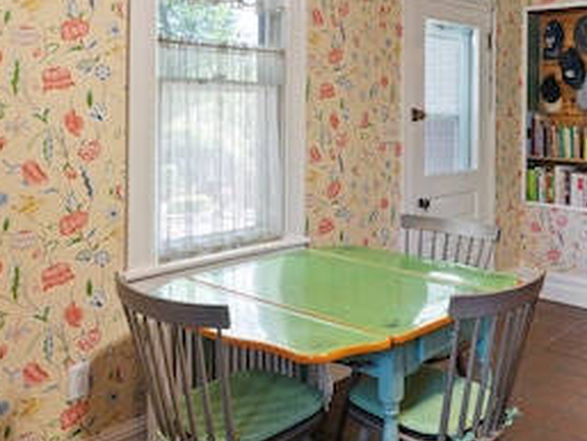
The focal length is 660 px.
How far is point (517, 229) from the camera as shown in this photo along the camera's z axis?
4.78m

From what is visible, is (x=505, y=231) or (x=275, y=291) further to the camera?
(x=505, y=231)

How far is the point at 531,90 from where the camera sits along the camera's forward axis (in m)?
4.70

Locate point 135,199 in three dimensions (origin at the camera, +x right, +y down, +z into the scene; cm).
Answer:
(-59, -9, 258)

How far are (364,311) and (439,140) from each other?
6.95ft

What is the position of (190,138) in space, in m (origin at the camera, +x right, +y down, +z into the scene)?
(-0.42, -0.35, 2.76)

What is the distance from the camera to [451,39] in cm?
403

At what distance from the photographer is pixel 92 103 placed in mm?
2436

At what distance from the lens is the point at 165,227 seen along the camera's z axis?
2.74 meters

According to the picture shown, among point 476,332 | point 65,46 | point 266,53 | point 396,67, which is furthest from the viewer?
point 396,67

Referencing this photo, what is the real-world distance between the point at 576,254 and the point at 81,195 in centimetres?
350

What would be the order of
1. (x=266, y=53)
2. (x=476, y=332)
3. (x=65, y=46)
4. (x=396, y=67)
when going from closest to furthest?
1. (x=476, y=332)
2. (x=65, y=46)
3. (x=266, y=53)
4. (x=396, y=67)

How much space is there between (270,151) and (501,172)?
2.13 meters

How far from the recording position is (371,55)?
343cm

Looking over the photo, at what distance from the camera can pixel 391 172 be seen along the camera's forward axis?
3.65 meters

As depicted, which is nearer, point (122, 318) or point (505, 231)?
point (122, 318)

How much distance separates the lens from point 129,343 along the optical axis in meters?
2.67

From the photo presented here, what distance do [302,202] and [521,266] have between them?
238cm

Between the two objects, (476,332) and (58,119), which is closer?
(476,332)

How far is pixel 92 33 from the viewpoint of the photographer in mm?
2394

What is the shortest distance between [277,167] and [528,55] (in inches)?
100

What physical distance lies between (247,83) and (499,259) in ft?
8.52

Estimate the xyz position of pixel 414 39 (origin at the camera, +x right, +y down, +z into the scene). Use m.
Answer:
(0.70, -1.04, 3.65)
